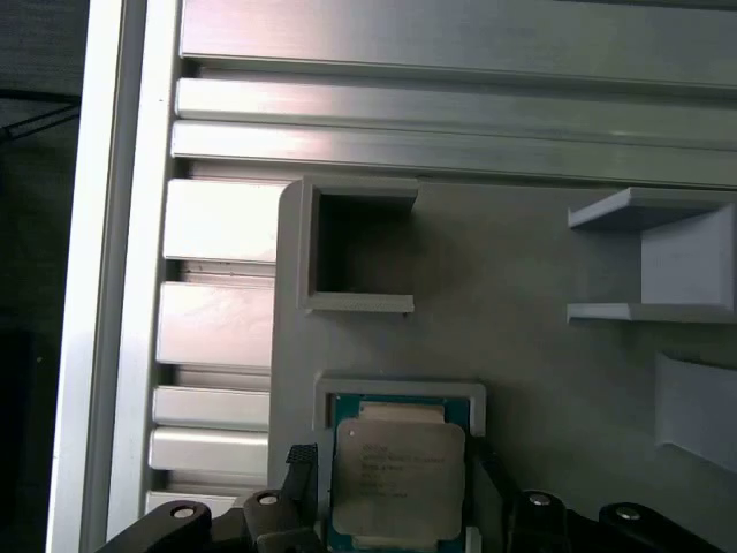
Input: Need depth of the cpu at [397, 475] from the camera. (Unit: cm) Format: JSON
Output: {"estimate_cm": 14.8}
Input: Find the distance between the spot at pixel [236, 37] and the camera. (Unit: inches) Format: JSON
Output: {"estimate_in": 7.0}
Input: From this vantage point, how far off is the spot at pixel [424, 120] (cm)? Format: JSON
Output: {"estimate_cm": 17.8}
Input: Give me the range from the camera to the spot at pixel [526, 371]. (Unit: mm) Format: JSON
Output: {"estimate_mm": 166}
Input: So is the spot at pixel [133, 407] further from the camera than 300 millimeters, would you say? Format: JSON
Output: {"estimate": false}
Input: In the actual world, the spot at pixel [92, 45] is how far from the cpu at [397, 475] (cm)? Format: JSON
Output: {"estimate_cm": 19.8}
